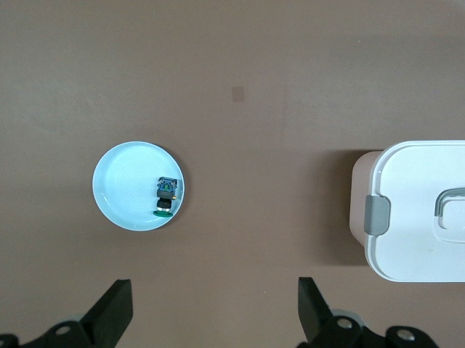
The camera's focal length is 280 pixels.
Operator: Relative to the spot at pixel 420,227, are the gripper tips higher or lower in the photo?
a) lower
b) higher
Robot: a
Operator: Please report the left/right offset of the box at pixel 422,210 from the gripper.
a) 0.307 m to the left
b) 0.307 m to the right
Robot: b
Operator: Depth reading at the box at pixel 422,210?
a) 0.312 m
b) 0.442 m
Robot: b
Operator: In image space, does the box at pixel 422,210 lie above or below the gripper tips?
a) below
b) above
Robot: b
